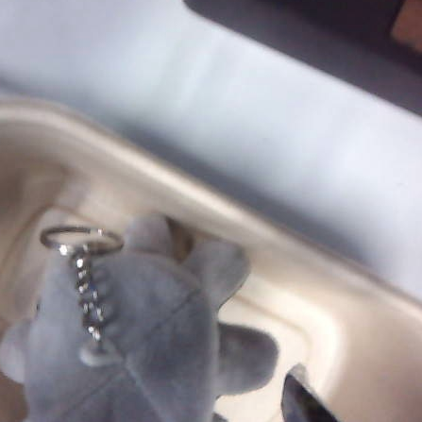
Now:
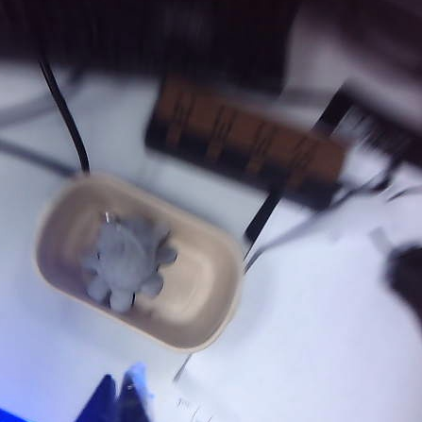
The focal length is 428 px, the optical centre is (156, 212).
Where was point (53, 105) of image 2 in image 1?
out of view
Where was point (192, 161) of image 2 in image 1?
[335, 51]
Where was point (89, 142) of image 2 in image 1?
out of view
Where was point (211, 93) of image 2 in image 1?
out of view
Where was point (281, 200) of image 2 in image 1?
out of view
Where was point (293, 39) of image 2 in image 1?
out of view
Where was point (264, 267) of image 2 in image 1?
out of view
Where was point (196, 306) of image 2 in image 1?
out of view
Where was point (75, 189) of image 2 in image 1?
out of view
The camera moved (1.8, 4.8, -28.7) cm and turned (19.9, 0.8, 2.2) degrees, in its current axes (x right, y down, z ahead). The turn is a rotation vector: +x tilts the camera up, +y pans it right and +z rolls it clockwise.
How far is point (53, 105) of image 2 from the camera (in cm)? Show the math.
Match in image 1: out of view, so can't triangulate
Depth by eye ~ 45.6 cm
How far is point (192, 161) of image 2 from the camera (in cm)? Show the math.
Match in image 1: (335, 51)
Lens distortion: small
With the camera's turn undone = (335, 51) rotated by (-19.9, -0.8, -2.2) degrees = (313, 201)
Disparity in x = 313 - 192 = 121 px
Pixels from centre = 313 - 156 = 157 px
Depth = (focal length * move right - pixels from centre * move ahead) / disparity = (428 * 1.8 - 157 * (-28.7)) / 121 = (770.4 - (-4505.9)) / 121 = 5276.3 / 121 = 43.6 cm
